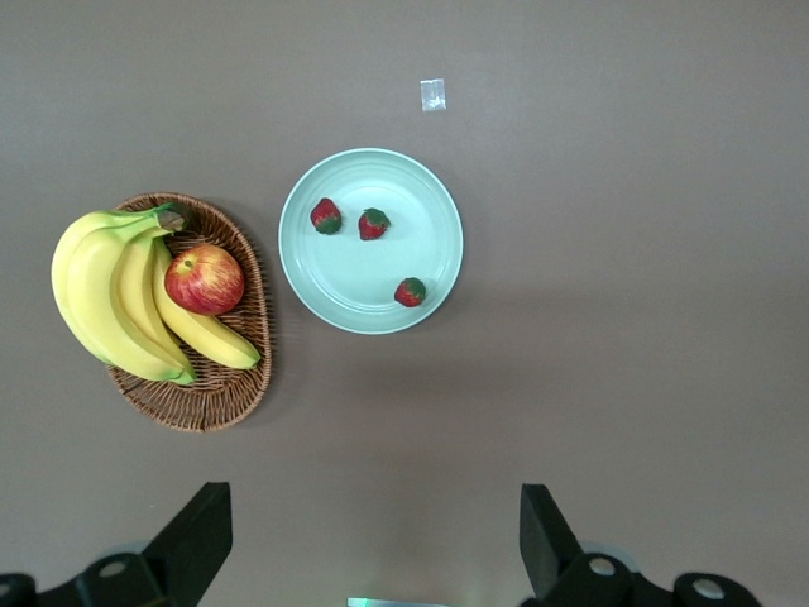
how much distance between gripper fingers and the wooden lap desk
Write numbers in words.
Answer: no wooden lap desk in this image
